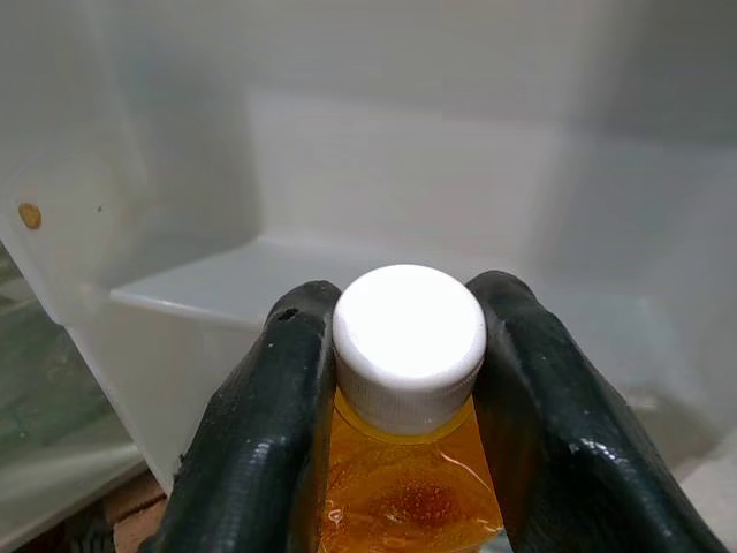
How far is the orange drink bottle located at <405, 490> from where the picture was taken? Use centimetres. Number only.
10.1
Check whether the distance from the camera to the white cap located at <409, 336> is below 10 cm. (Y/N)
Y
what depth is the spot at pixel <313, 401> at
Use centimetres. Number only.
6.2
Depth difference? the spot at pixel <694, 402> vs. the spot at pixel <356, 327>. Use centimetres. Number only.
12.9
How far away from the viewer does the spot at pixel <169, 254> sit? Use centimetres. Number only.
25.9
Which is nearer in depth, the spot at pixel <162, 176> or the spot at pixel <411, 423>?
spot at pixel <411, 423>
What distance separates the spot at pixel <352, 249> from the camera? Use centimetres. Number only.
25.8
